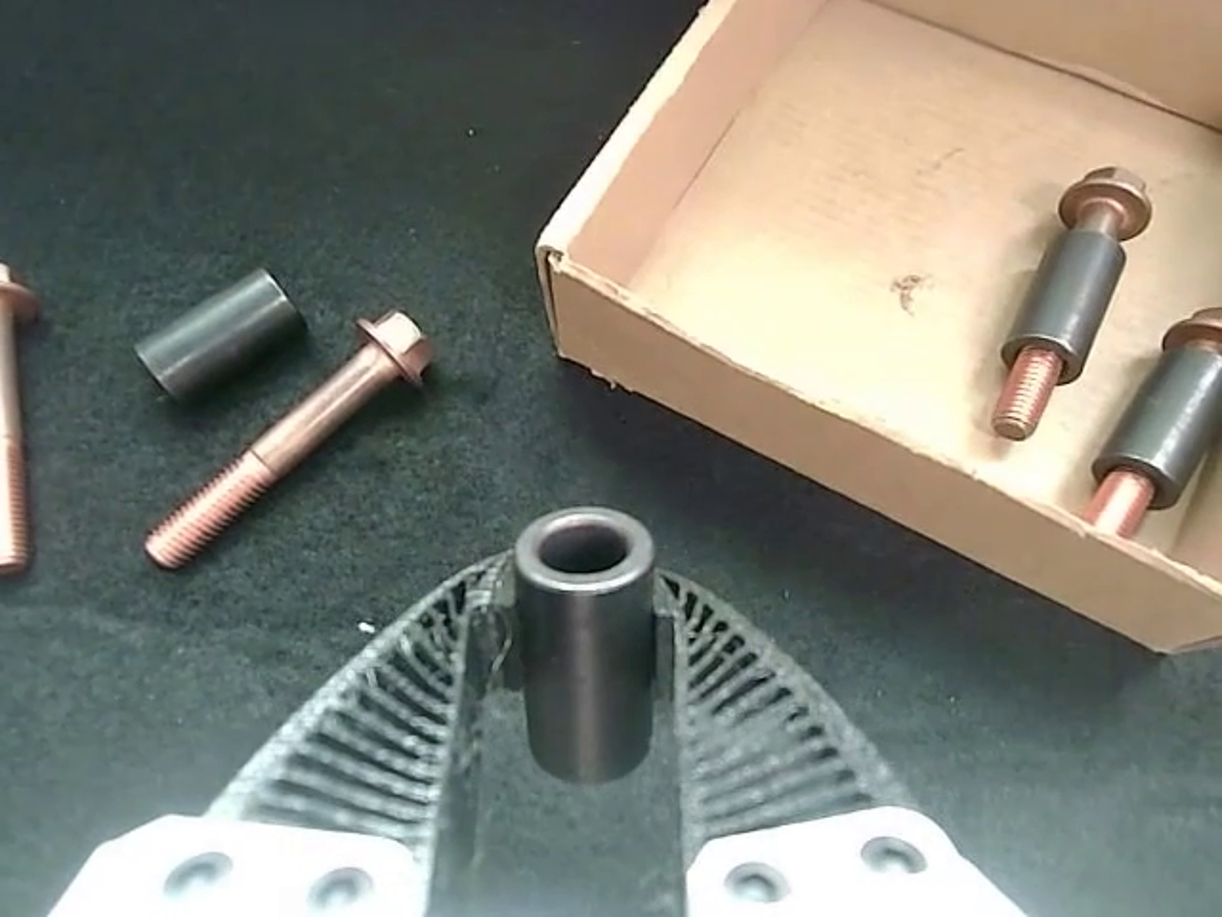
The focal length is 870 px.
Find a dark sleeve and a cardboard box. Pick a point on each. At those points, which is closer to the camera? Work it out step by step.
Dark sleeve: at (583, 640), depth ≈ 11.3 cm
Cardboard box: at (821, 430), depth ≈ 17.1 cm
Depths: 11.3 < 17.1
Closer to the camera: dark sleeve
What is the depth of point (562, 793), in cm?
17.0
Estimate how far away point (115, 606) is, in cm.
18.5
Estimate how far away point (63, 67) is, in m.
0.253
